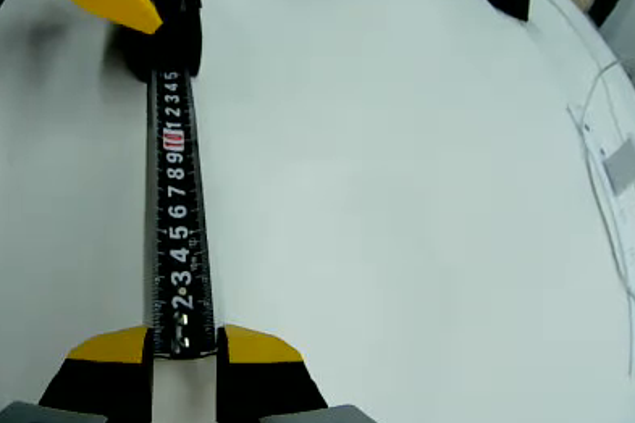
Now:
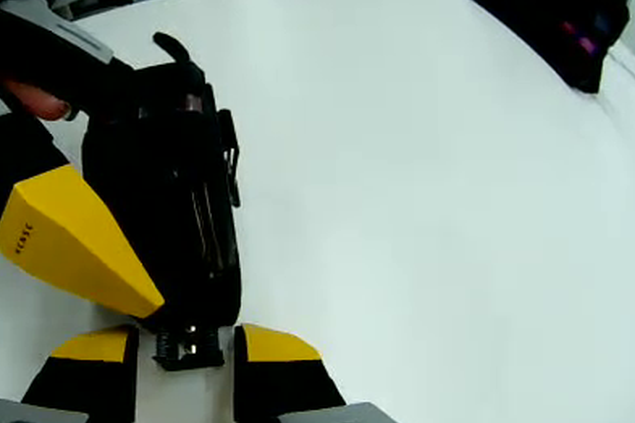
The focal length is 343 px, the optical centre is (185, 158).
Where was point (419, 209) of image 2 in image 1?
[329, 33]
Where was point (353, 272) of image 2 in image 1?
[277, 56]
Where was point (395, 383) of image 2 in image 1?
[310, 122]
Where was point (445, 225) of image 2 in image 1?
[348, 45]
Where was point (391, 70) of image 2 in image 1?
out of view
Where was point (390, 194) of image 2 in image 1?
[307, 23]
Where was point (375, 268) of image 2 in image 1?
[293, 57]
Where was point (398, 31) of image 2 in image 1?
out of view
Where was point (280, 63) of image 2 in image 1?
out of view
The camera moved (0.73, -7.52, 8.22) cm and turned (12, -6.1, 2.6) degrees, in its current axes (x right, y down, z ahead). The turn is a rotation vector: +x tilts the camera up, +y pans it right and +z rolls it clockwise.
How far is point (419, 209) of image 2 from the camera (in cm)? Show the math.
In image 1: (329, 33)
Lens distortion: too large to triangulate
Depth ≈ 14.3 cm
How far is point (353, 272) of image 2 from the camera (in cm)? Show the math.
In image 1: (277, 56)
Lens distortion: too large to triangulate
Depth ≈ 13.2 cm
